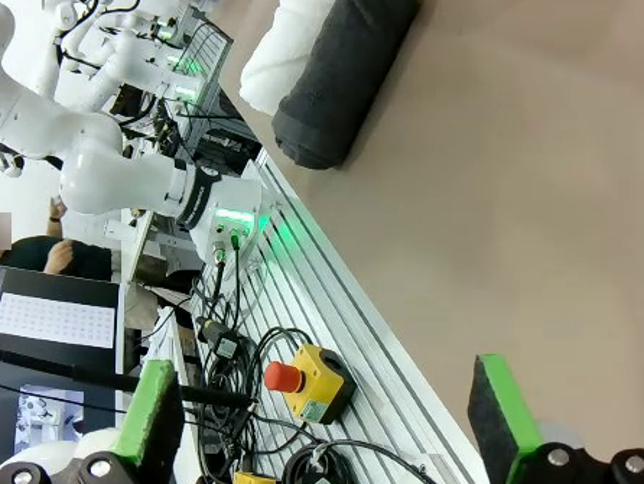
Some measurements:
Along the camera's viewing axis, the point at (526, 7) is 35 cm out.
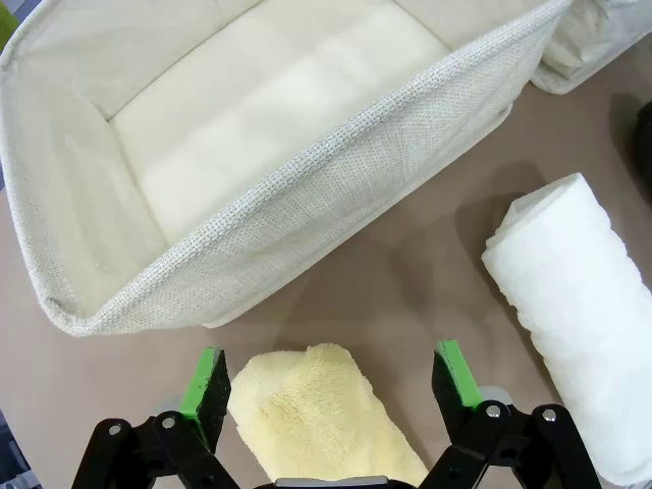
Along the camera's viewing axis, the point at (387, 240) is 24 cm out.
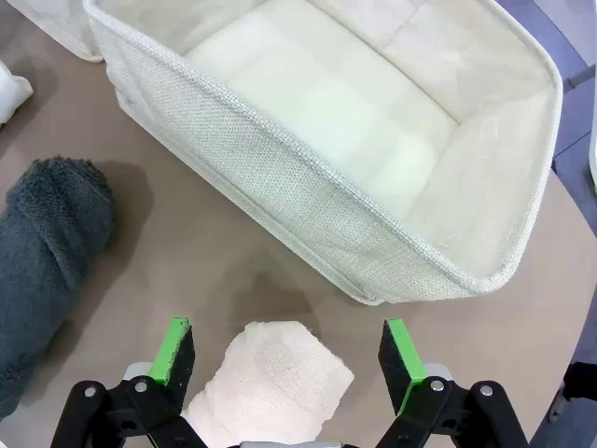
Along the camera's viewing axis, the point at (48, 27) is 22 cm out.
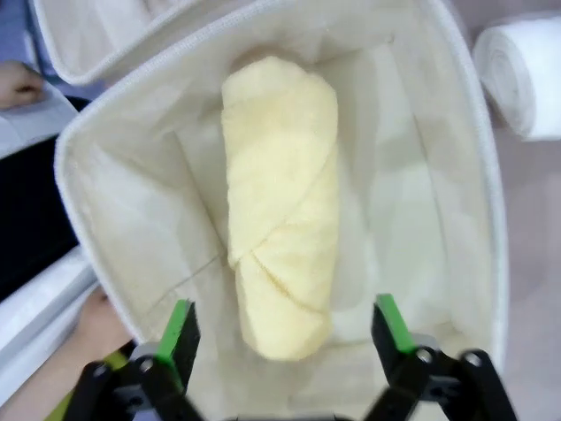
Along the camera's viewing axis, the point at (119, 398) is 9 cm out.
